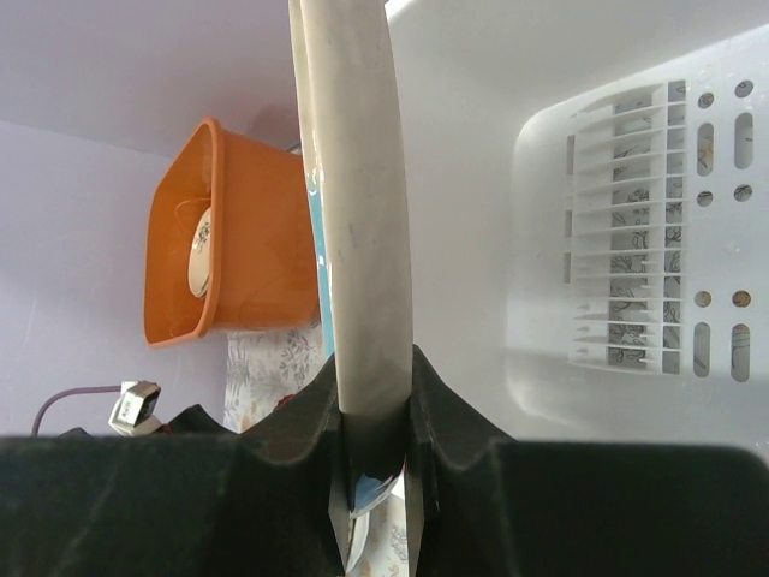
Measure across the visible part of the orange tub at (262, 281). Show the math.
Actual span ≈ 25.4 cm
Opposite edges: (207, 119), (234, 328)
Apparent span = √((234 - 207)² + (328 - 119)²) = 211 px
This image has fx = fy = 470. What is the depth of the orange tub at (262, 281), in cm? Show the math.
Depth = focal length · actual span / apparent span = 470 · 25.4 / 211 = 56.6 cm
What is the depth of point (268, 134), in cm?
73.3
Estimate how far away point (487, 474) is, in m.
0.038
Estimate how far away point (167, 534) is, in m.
0.030
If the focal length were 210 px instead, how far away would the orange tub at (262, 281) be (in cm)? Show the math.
Depth = focal length · actual span / apparent span = 210 · 25.4 / 211 = 25.3 cm
